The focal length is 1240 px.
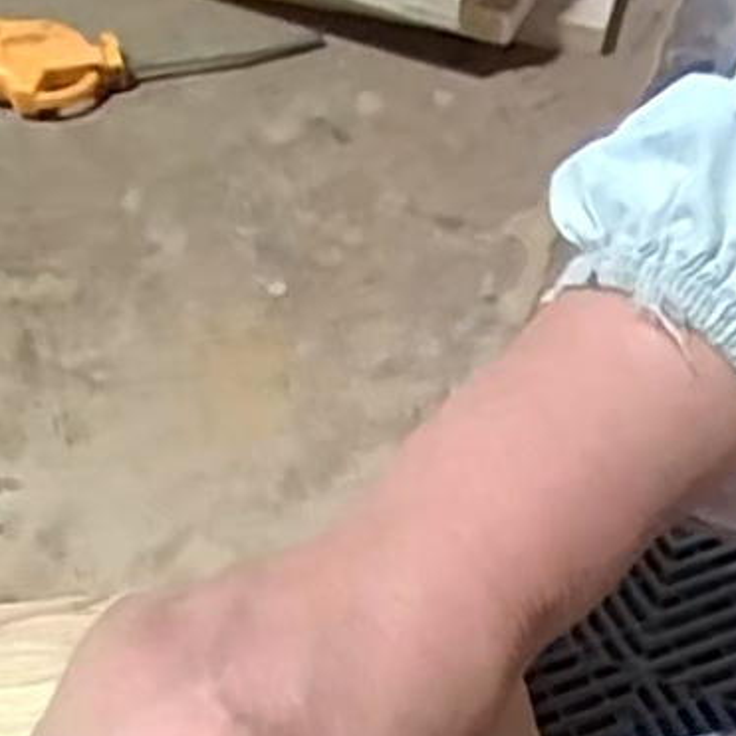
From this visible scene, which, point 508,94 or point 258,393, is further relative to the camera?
point 508,94

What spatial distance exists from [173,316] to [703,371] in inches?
9.15

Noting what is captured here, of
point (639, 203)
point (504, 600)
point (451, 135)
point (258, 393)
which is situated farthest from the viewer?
point (451, 135)

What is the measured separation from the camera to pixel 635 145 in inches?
12.03

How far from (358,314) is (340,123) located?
122 millimetres

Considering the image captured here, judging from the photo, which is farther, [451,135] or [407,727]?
[451,135]

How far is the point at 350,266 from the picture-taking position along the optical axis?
48.2 cm

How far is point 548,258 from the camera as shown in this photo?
19.20 inches

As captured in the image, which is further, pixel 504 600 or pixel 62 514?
pixel 62 514

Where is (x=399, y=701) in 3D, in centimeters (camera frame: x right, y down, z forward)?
(0.6, 6.8, 25.0)

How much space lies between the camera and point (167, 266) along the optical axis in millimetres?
479

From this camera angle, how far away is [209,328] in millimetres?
458

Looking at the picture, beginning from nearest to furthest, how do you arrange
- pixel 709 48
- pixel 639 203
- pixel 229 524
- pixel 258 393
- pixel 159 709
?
pixel 159 709 → pixel 639 203 → pixel 229 524 → pixel 258 393 → pixel 709 48

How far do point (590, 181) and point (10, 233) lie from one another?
0.266m

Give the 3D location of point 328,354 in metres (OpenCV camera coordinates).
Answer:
(-0.014, -0.005, 0.448)

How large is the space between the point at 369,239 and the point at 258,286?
0.050m

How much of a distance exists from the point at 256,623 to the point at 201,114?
1.104 feet

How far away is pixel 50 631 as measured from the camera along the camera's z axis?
1.138 ft

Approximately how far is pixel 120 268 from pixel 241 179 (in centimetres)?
7.0

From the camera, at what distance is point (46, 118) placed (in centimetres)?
54.2

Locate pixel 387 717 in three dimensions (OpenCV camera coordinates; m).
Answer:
(0.004, 0.070, 0.248)

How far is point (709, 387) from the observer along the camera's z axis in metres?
0.283

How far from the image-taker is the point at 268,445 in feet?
1.364
